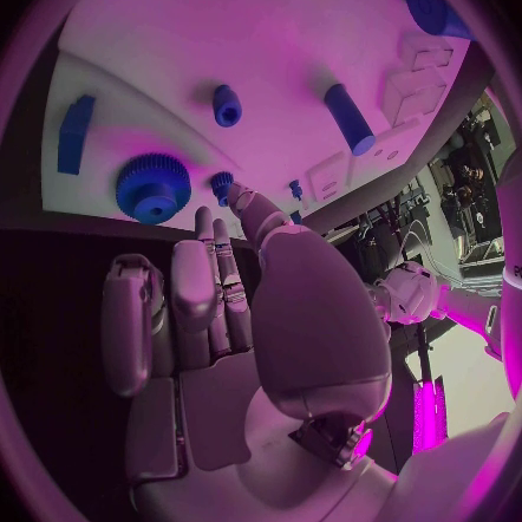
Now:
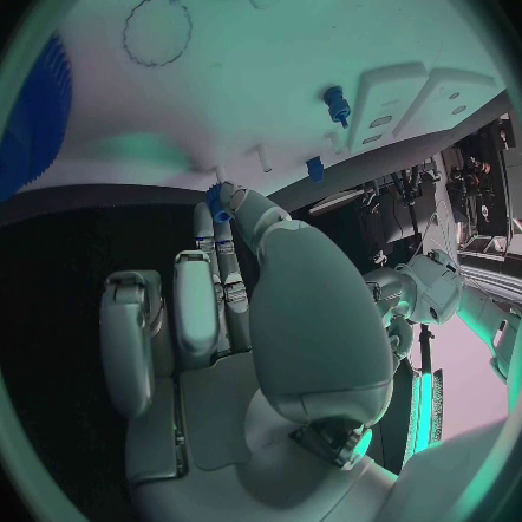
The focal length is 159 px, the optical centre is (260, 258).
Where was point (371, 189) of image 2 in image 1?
[365, 223]
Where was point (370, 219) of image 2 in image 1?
[369, 251]
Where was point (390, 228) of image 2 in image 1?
[387, 257]
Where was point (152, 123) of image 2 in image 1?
[210, 204]
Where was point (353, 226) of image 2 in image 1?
[354, 260]
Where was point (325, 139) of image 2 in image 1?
[298, 200]
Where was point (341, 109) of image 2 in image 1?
[296, 190]
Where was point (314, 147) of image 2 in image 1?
[292, 205]
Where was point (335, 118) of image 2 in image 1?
[294, 195]
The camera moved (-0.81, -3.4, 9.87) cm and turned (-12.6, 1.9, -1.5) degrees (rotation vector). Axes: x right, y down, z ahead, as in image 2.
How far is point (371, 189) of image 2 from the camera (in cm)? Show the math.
Match in image 1: (365, 223)
Lens distortion: too large to triangulate
Depth by eye ≈ 109.6 cm
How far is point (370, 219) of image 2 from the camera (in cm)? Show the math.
Match in image 1: (369, 251)
Lens distortion: too large to triangulate
Depth by eye ≈ 189.8 cm
